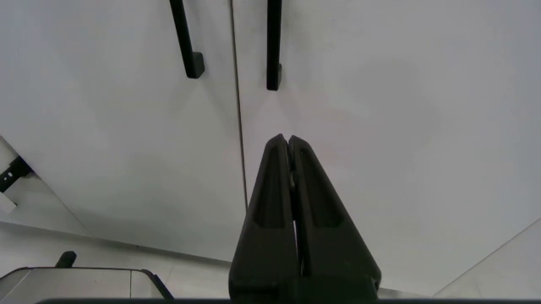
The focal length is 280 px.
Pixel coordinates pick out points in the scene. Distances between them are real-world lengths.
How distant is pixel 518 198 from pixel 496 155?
0.291ft

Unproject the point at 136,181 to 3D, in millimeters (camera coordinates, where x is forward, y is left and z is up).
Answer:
(435, 211, -48)

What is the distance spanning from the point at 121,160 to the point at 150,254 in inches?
16.69

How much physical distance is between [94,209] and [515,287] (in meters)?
0.709

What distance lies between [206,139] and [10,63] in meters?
0.219

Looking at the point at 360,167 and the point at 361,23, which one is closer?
the point at 361,23

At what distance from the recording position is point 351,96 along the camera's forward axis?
24.2cm

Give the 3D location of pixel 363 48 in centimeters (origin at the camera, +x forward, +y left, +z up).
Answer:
(20.7, -7.2, 7.8)

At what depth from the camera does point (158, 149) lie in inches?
14.16

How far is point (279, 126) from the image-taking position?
283 millimetres

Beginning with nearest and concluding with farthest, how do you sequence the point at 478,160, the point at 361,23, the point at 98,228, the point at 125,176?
the point at 361,23 < the point at 478,160 < the point at 125,176 < the point at 98,228

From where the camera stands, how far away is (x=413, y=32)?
19.4 cm

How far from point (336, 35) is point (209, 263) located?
66.0 centimetres

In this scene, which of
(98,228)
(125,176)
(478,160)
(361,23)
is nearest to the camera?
(361,23)

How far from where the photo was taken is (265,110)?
0.269 m

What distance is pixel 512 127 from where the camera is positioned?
0.785 feet

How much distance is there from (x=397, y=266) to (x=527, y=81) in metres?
0.394

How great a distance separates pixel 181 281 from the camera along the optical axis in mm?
676

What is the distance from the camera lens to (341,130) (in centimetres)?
27.4

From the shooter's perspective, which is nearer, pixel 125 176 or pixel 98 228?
pixel 125 176

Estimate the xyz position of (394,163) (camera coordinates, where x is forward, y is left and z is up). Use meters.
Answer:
(0.298, -0.137, -0.013)

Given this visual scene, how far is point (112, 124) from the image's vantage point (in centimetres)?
33.7

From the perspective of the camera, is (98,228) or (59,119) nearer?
(59,119)
